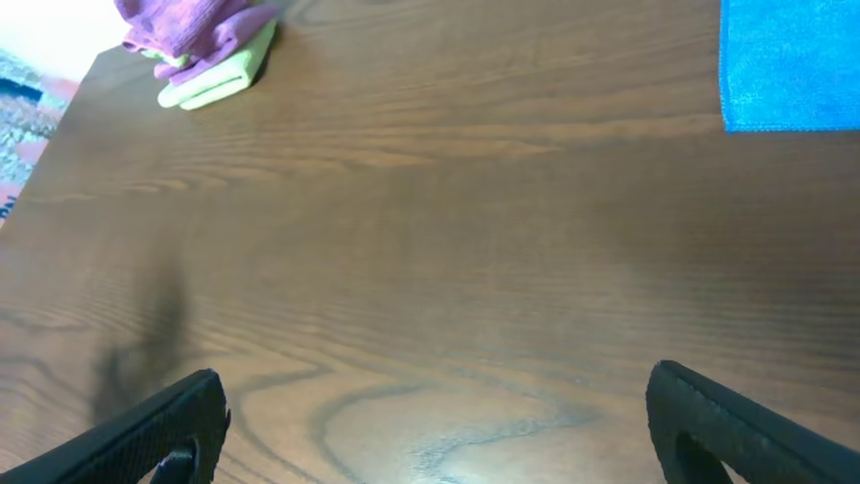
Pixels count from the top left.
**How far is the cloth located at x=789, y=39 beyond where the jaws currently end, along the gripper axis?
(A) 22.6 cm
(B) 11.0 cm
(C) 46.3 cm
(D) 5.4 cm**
A

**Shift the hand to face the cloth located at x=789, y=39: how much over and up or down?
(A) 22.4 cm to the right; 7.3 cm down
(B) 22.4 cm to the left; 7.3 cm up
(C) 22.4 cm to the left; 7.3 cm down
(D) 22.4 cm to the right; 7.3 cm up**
D

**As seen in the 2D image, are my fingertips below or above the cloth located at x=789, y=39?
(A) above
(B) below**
B

